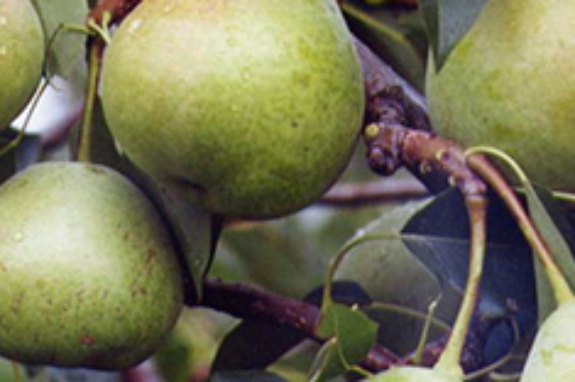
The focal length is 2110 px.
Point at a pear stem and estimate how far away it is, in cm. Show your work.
Pixel: (471, 287)
Edges: (451, 375), (483, 194)
Apparent size = sqrt((483 - 451)**2 + (375 - 194)**2) = 184 px
True size ~ 5.1 cm
Distance from the camera = focal length * true size / apparent size = 2110 * 5.1 / 184 = 58.5 cm
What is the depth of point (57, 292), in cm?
61.7
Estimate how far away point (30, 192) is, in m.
0.634
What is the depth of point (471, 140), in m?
0.613
